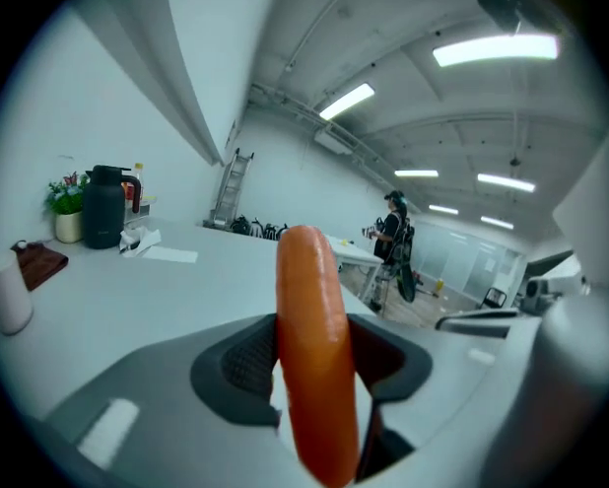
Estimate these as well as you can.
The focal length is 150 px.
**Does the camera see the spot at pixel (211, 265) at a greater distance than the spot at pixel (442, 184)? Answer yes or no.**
no

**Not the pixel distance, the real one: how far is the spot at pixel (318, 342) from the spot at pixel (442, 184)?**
approx 635cm

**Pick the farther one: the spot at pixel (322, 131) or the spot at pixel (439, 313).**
I'd go with the spot at pixel (322, 131).

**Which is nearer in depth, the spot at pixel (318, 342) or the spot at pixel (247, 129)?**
The spot at pixel (318, 342), I think.

